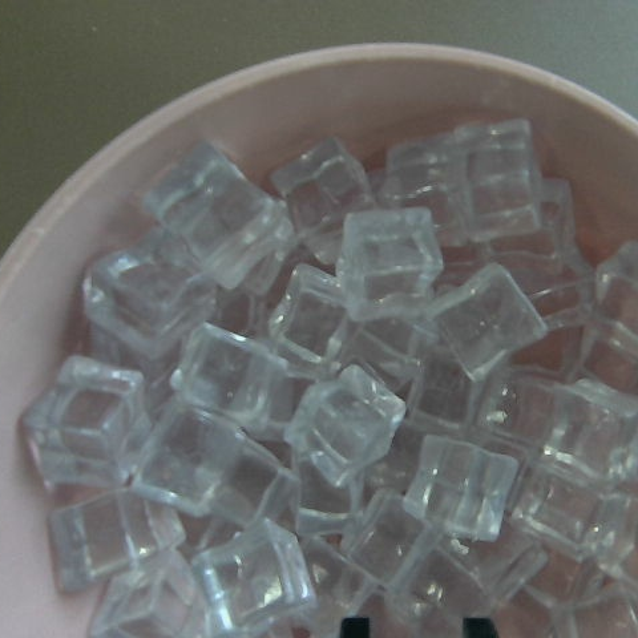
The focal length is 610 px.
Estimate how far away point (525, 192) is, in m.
0.161
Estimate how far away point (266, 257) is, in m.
0.165
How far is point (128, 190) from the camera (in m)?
0.134
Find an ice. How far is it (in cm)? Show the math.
Pixel: (87, 428)
Edges: (85, 357), (87, 484)
Size in pixels = √((87 - 85)² + (484 - 357)²) = 127 px
Physical size ≈ 3.2 cm
Depth = focal length × physical size / size in pixels = 610 × 3.2 / 127 = 15.4 cm
